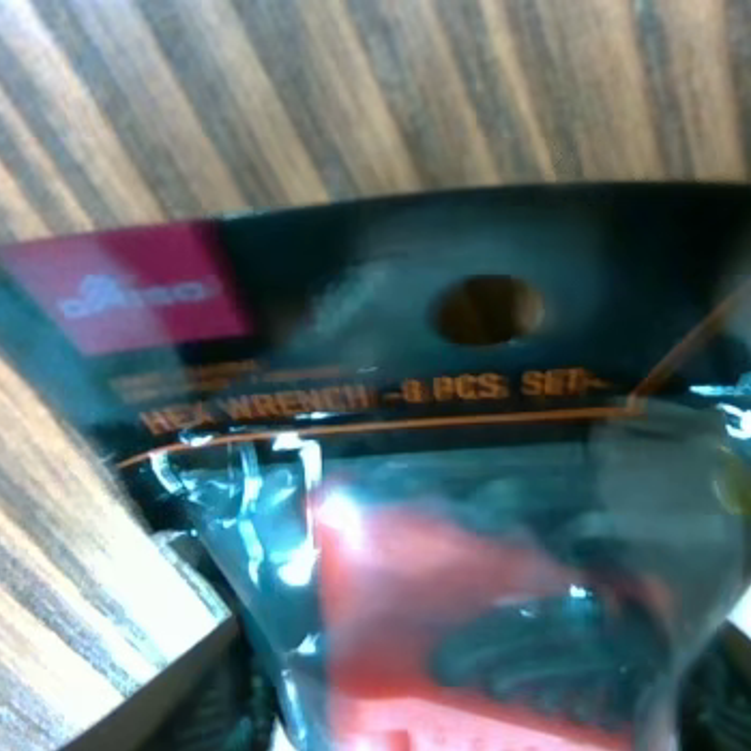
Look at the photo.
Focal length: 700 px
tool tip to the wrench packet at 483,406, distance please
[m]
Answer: 0.041 metres
